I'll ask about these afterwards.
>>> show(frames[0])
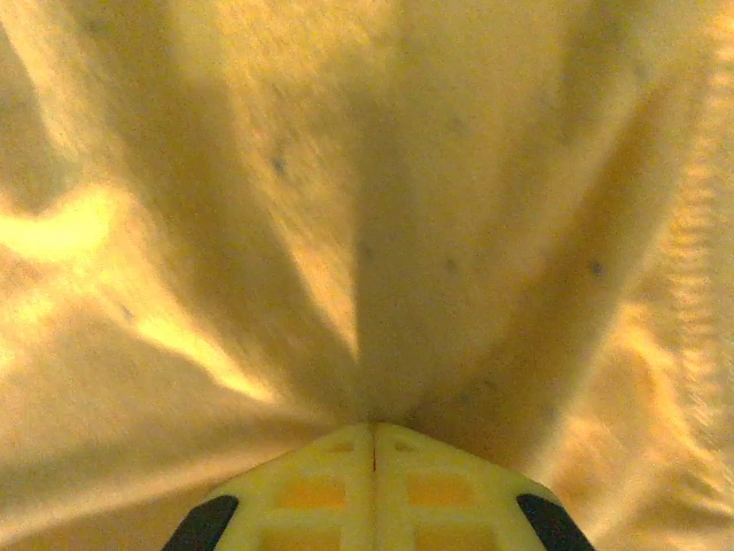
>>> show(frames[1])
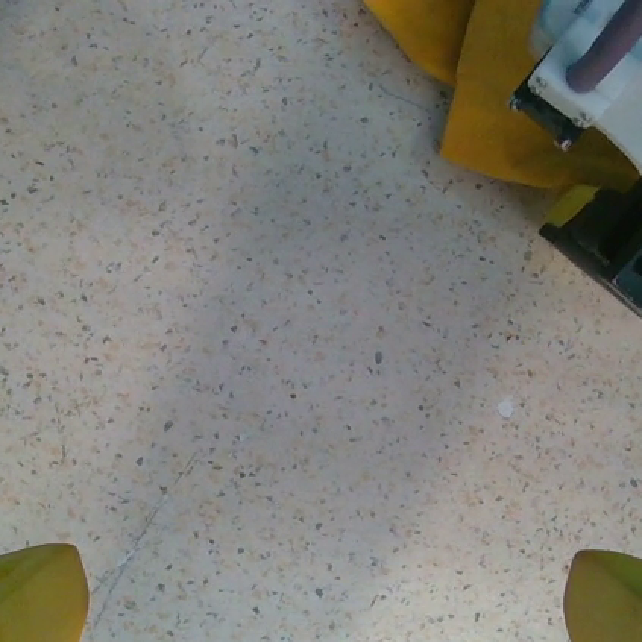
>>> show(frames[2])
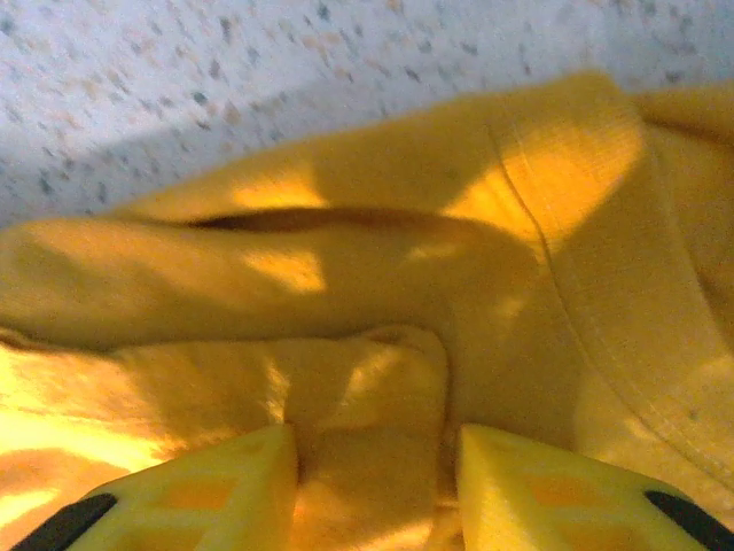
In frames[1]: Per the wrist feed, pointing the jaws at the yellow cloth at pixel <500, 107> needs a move up.
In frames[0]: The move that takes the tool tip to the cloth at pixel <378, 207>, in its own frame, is 0.0cm right, 4.7cm up and 1.4cm forward.
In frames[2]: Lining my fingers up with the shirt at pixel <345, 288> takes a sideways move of 0.6cm left.
